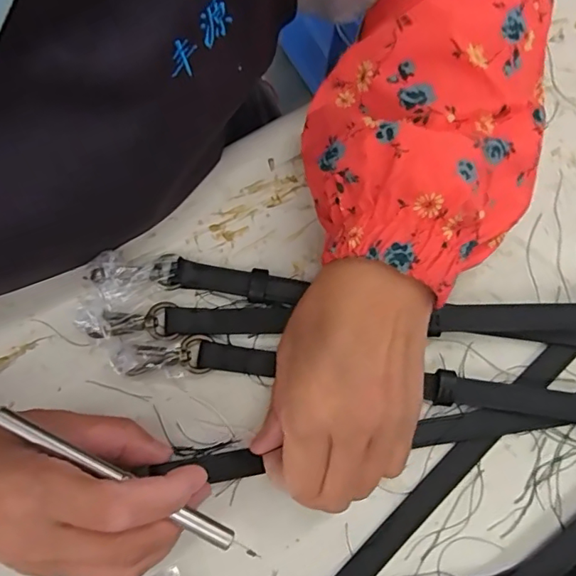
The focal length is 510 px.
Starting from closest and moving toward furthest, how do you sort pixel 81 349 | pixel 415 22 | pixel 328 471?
pixel 328 471 < pixel 415 22 < pixel 81 349

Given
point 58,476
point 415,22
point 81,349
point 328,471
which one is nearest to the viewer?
point 58,476

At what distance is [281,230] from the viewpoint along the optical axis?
32.6 cm

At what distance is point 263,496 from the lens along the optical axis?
0.292 meters

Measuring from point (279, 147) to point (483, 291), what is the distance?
6.13 inches

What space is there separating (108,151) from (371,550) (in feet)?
0.811

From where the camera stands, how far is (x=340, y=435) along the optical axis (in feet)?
0.764

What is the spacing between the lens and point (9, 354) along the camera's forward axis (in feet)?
0.971

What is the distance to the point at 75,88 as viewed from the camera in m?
0.207

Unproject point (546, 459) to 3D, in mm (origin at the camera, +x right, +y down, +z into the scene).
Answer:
(149, 100, 298)

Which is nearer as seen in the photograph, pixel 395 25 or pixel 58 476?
pixel 58 476

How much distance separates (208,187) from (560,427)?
0.256 metres

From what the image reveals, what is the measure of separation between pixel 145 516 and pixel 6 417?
0.255ft

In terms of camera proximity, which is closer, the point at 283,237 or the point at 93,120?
the point at 93,120

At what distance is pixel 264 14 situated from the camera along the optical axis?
0.816ft

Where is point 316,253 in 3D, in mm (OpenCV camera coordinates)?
(17, -21, 325)

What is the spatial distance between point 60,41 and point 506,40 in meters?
0.212

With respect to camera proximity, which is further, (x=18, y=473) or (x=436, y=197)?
(x=436, y=197)

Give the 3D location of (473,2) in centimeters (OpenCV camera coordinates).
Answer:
(8.9, -13.7, 26.7)

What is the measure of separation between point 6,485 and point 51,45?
17.4 cm

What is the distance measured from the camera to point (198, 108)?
25.4 cm

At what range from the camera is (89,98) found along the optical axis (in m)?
0.212

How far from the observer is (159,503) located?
0.694 ft
